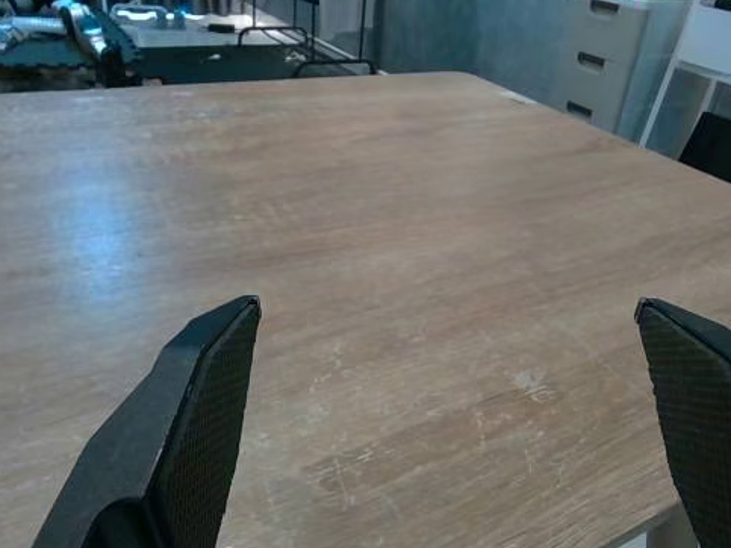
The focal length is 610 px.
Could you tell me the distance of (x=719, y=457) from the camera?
0.083m

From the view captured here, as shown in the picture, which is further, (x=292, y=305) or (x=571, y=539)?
(x=292, y=305)

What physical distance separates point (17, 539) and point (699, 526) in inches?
8.45

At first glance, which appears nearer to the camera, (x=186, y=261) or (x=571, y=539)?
(x=571, y=539)

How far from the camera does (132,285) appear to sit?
0.347m

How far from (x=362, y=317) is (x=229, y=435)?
247mm

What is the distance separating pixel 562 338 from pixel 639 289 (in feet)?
0.292

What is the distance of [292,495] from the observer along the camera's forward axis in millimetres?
237

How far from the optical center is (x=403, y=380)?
11.72 inches

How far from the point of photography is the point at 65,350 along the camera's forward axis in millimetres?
294

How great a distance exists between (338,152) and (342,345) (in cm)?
28.6

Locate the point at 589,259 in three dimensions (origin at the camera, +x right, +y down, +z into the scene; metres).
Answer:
(0.155, -0.010, 0.420)

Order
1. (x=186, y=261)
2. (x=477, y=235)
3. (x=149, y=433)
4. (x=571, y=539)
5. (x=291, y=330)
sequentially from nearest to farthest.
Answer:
(x=149, y=433) → (x=571, y=539) → (x=291, y=330) → (x=186, y=261) → (x=477, y=235)

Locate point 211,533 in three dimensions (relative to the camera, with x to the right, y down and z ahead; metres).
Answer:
(-0.021, 0.035, 0.085)

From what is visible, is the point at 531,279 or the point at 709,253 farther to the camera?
the point at 709,253

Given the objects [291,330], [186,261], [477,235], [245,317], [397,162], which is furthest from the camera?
[397,162]

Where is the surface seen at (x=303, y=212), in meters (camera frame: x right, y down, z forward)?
(-0.046, -0.045, 0.446)

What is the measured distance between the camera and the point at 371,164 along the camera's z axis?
54.1 cm

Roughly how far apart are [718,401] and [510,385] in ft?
0.723

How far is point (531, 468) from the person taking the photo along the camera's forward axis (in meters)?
0.256

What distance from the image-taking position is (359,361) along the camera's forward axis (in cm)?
30.7

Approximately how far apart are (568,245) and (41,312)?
1.103 feet

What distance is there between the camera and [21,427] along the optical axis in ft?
0.832
